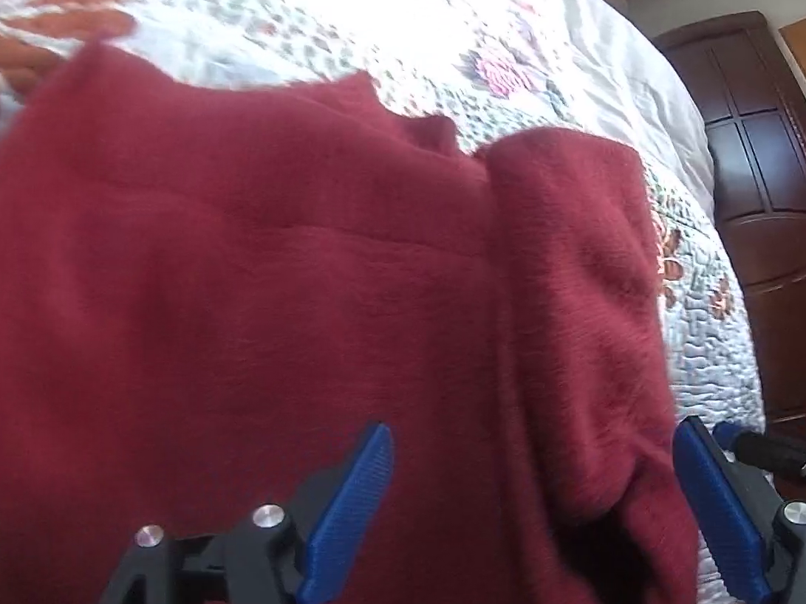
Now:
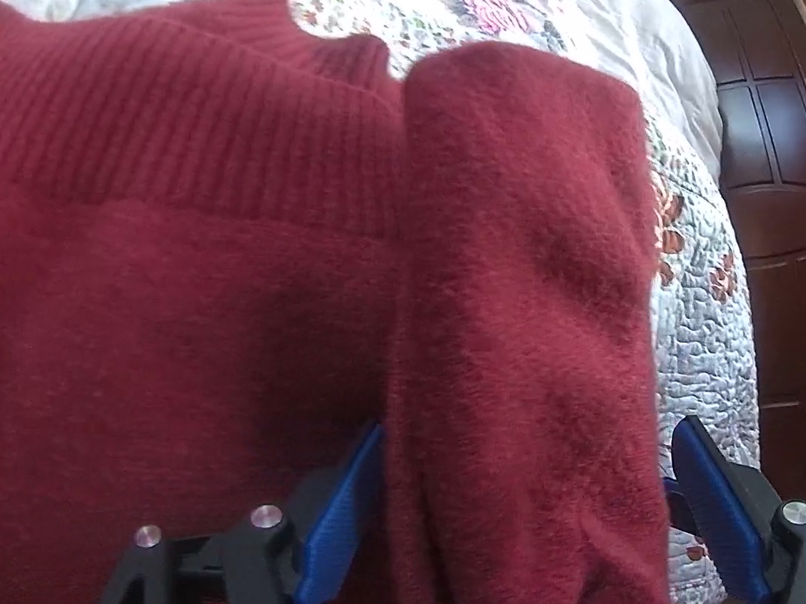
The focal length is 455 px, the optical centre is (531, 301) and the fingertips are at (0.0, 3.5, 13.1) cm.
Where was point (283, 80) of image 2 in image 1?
[404, 151]
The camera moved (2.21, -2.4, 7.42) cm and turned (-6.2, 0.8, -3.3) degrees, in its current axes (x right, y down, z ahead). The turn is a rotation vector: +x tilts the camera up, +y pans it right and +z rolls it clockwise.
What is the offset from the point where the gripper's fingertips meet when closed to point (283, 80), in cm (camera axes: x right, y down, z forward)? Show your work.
Match in image 1: (404, 151)
Lens distortion: too large to triangulate
Depth by eye ~ 12.7 cm
Right of the camera ~ -8.6 cm
Down from the camera ~ -7.7 cm
Offset = (right, down, depth) - fingertips = (-8.6, -7.7, 12.7) - (0.0, 3.5, 13.1) = (-8.6, -11.2, -0.4) cm
Would closing now pinch that exact spot? no
